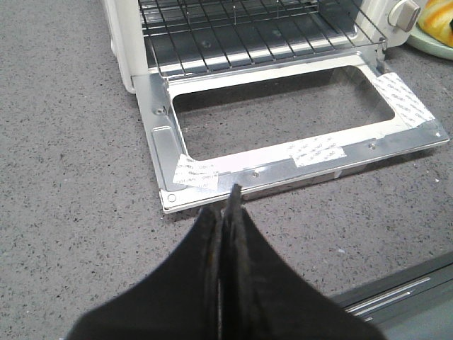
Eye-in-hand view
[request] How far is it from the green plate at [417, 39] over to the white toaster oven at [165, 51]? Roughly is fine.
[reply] 0.34 meters
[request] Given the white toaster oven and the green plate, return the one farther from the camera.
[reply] the green plate
